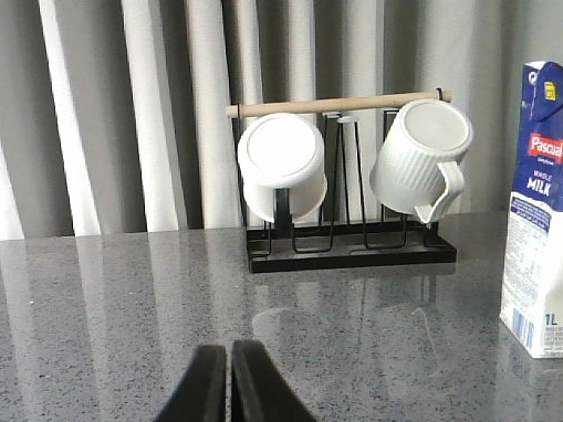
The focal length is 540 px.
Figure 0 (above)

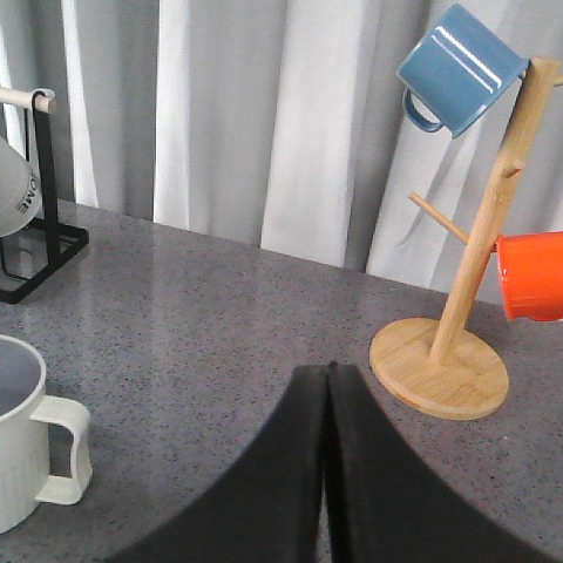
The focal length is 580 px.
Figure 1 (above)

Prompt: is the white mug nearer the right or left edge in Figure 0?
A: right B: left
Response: A

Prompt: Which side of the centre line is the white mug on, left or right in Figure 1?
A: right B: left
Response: B

